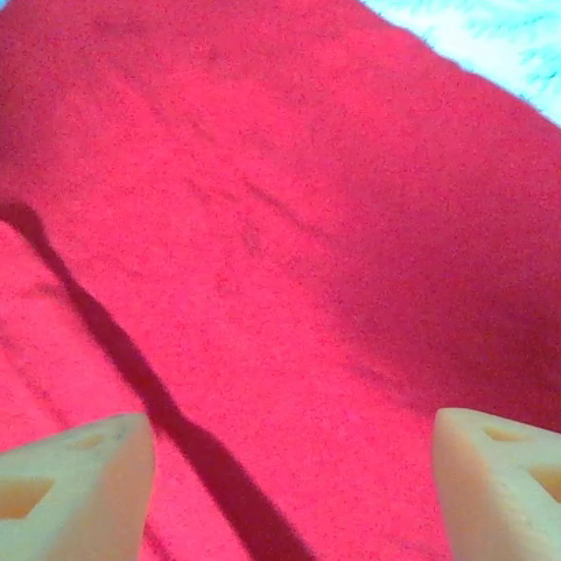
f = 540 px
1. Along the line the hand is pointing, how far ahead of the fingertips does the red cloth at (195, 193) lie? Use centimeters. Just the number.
14.8
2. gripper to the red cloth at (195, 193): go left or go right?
left
